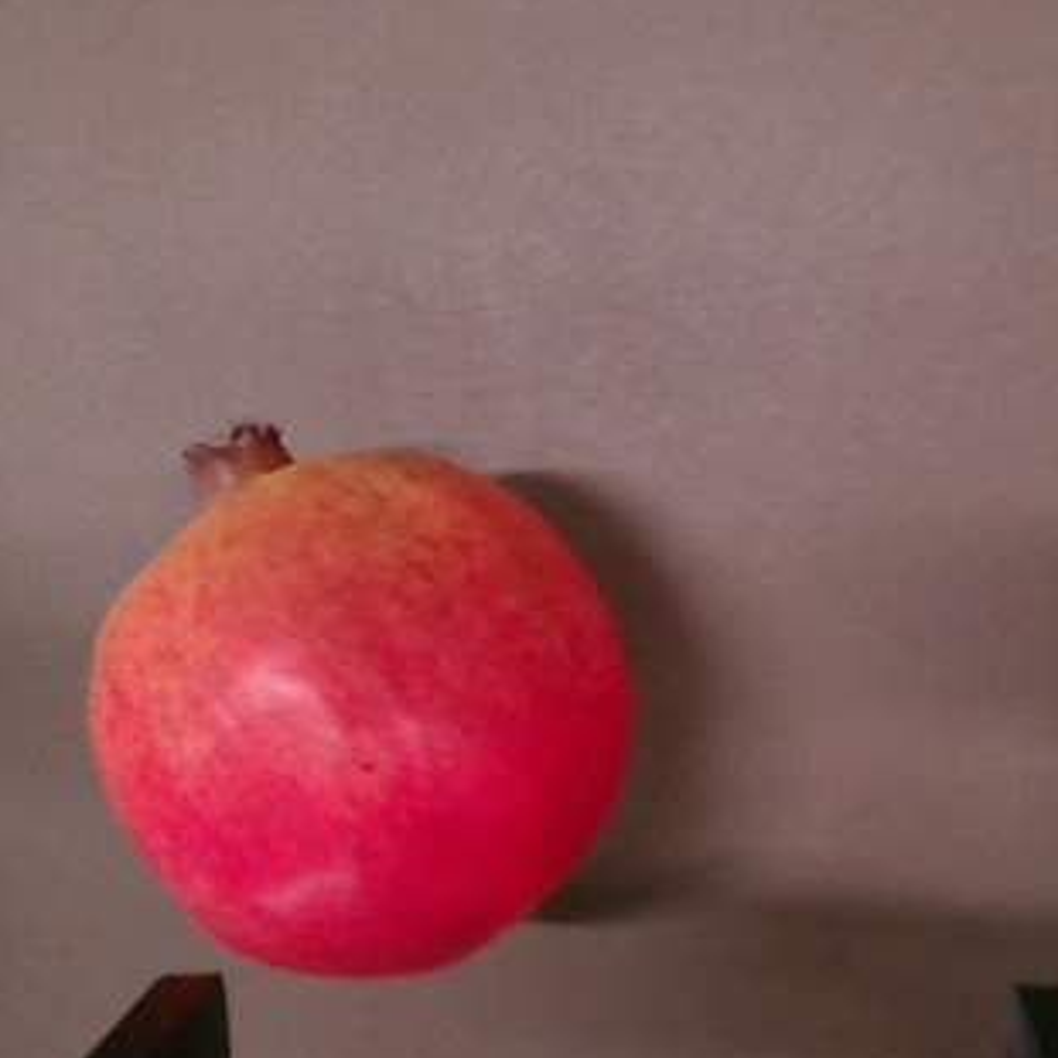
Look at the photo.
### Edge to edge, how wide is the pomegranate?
76 mm

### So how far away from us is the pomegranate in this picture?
172 mm

